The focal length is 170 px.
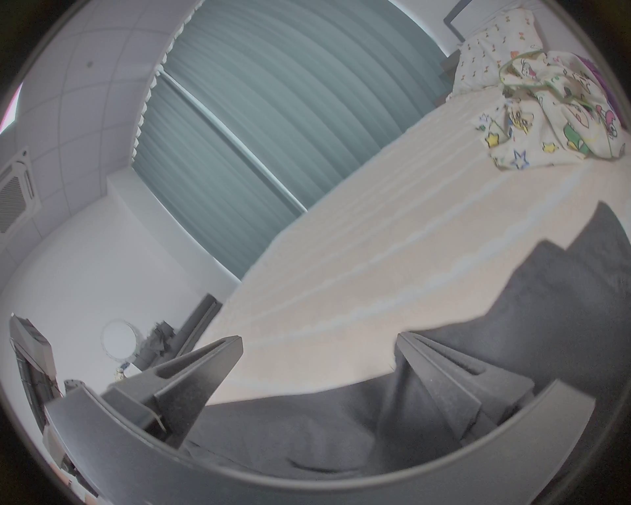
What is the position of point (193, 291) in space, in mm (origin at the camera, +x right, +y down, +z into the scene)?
(-1613, 513, 1943)

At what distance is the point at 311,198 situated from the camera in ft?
4.977

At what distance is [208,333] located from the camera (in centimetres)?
68.0

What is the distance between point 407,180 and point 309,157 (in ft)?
3.959

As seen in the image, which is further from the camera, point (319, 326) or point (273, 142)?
point (273, 142)

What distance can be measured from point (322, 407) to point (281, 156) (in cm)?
160.6

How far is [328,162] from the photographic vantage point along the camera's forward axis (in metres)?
1.311

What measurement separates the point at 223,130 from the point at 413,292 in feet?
6.214

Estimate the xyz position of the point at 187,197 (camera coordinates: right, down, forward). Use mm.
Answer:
(-1599, -695, 1762)

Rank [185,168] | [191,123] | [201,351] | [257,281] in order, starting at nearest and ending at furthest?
[201,351], [257,281], [191,123], [185,168]

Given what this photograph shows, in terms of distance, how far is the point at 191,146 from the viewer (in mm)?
1390

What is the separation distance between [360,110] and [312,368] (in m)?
1.515

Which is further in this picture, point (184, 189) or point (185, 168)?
point (184, 189)

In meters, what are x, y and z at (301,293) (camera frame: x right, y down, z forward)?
(-0.025, 0.076, 0.316)

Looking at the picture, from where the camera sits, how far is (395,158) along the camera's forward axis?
1.740ft

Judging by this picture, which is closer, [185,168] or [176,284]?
[185,168]

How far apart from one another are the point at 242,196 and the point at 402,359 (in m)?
1.863

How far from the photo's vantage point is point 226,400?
208 mm

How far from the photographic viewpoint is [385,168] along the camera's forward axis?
0.532 meters

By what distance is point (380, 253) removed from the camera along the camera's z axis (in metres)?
0.223

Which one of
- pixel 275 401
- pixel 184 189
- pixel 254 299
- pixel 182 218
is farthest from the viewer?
pixel 182 218

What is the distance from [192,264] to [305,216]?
6.398 feet

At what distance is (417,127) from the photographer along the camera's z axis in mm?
679
